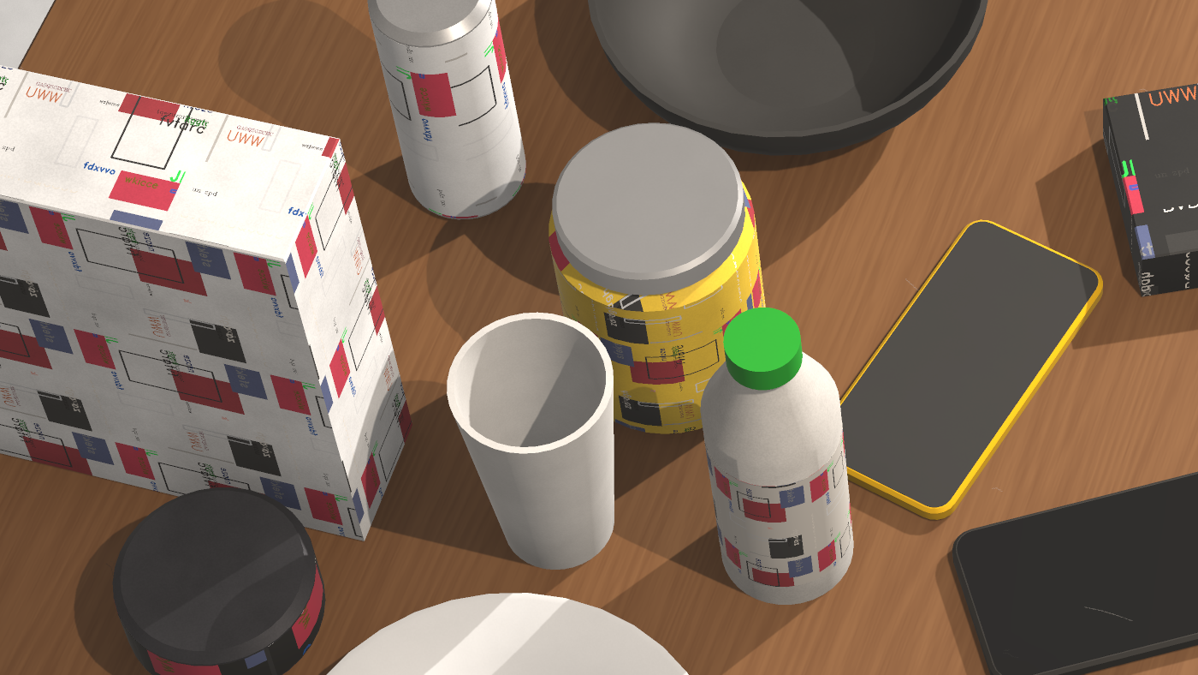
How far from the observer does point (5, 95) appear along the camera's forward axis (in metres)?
1.67

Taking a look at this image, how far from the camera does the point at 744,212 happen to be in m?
1.73

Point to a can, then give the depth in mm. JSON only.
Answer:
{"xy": [219, 586], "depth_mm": 1741}

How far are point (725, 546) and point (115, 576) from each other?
0.831ft

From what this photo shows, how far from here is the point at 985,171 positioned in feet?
6.11

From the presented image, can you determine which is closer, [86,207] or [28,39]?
[86,207]

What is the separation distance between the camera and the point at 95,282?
1.68 meters

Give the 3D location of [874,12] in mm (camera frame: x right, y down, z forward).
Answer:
(125, -147, 1910)

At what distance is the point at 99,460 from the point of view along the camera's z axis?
5.919 ft

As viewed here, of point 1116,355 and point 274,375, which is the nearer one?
point 274,375

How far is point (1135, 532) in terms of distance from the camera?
1743 mm

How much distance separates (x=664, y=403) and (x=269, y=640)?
194mm

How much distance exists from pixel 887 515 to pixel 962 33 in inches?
9.20

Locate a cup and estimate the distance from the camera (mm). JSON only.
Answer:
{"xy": [536, 405], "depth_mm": 1754}

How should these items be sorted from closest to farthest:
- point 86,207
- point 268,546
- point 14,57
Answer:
point 86,207
point 268,546
point 14,57

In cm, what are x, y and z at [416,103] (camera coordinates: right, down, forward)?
(-7.8, -10.0, 180.2)

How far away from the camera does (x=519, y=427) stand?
69.31 inches

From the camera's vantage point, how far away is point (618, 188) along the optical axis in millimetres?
1729

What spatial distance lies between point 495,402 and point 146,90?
28.9 cm
